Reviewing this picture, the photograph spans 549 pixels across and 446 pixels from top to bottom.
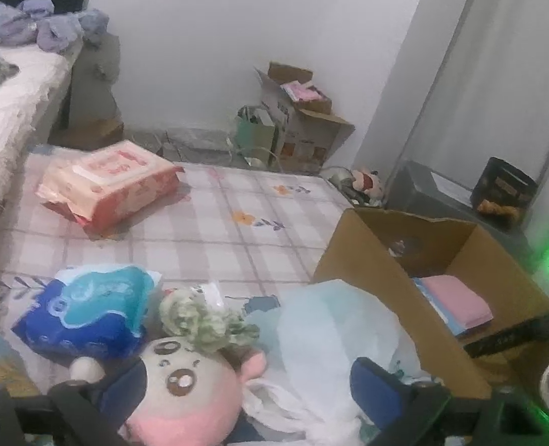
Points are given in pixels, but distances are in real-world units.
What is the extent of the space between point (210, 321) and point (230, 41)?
1853 millimetres

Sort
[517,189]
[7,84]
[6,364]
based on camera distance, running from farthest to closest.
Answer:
1. [517,189]
2. [7,84]
3. [6,364]

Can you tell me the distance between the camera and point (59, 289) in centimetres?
27.9

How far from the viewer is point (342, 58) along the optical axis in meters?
1.825

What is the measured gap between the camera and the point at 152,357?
23.4cm

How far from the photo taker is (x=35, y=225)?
15.45 inches

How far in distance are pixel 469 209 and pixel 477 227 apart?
76.3cm

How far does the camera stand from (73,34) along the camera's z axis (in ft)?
3.653

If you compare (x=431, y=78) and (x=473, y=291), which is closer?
(x=473, y=291)

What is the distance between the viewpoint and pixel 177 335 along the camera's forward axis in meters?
0.258

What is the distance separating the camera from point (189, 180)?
60.2cm

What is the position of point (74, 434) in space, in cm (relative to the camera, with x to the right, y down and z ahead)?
(-4.3, 4.5, 6.4)

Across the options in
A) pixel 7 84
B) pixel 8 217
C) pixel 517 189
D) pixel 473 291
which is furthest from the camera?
pixel 517 189

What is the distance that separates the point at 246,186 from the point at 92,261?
32.1cm

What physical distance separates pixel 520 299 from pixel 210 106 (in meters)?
1.811

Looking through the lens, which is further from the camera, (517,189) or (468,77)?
(468,77)

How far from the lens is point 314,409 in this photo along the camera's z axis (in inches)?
8.46

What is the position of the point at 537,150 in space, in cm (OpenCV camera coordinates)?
(106.4, -33.1, 123.4)

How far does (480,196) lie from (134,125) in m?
1.656

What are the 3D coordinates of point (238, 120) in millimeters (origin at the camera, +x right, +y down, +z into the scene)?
(-178, -525, 1865)

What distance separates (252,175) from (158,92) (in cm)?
138.0

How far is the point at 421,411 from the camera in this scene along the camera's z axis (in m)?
0.079

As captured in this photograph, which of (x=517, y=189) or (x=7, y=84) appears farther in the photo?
(x=517, y=189)
